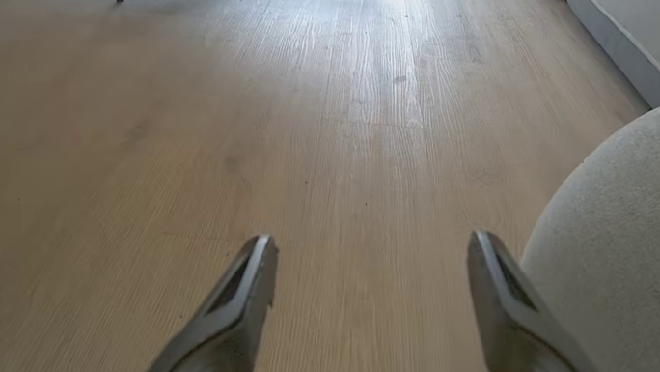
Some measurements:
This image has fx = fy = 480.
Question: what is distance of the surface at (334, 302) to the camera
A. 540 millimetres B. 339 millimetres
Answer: A.

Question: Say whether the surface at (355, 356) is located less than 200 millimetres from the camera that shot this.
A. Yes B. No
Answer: B.

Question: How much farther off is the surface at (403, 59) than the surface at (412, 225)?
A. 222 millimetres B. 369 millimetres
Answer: B.

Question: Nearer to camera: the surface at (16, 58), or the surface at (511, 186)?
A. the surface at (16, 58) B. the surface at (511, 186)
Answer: B.

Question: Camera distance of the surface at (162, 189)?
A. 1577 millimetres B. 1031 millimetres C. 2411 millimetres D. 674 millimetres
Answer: D.

